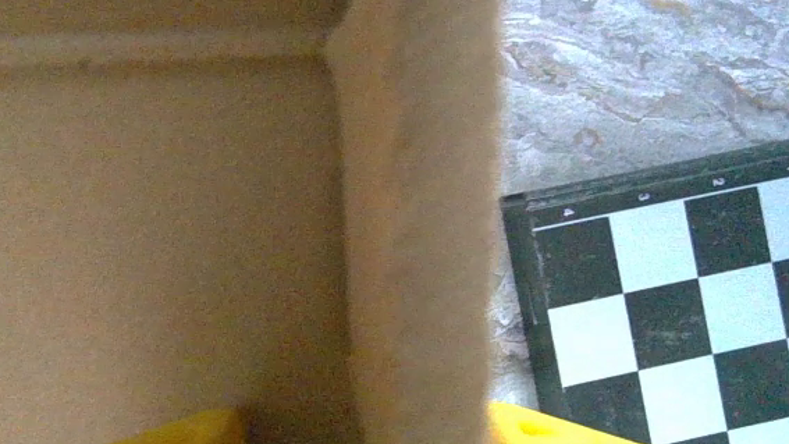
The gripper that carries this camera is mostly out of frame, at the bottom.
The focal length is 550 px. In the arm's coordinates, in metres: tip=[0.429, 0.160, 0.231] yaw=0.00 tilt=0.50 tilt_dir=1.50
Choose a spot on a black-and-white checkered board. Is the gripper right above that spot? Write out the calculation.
Black-and-white checkered board: at (661, 323)
Spot straight below the gripper: (358, 431)
Offset right in the image: about 0.160 m
Offset up in the image: about -0.007 m, ignoring height (the point only appears above the landing spot because of the viewpoint)
Image right, in the arm's axes = (cos(yaw), sin(yaw)) = (cos(0.00), sin(0.00)) = (1.000, 0.000)
Image up, in the arm's axes = (-sin(yaw), cos(yaw)) = (0.000, 1.000)
Move = offset right * image right + offset up * image up = 0.160 * (1.000, 0.000) + (-0.007) * (0.000, 1.000) = (0.160, -0.007) m
New position = tip + move = (0.429, 0.160) + (0.160, -0.007) = (0.589, 0.153) m
Length of the move = sqrt(0.160^2 + (-0.007)^2) = 0.160 m
Lined up (within 0.02 m)? 0.160 >= 0.02, so no
